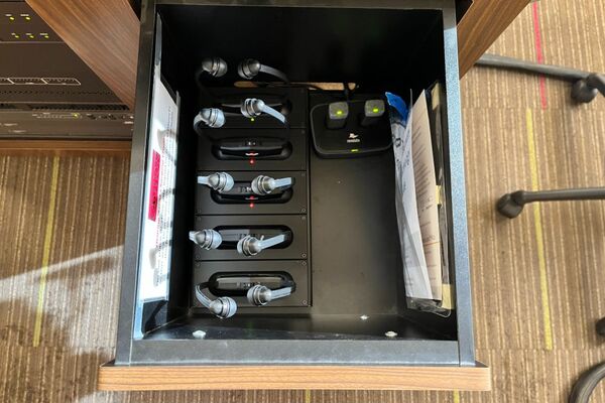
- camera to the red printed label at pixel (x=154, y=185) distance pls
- 80.0cm.
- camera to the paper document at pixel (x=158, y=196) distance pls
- 81.3cm.
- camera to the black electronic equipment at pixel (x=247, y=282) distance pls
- 92.0cm.
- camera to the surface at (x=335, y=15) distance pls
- 84.0cm.
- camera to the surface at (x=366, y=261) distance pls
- 96.9cm.
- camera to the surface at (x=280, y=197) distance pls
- 94.1cm.
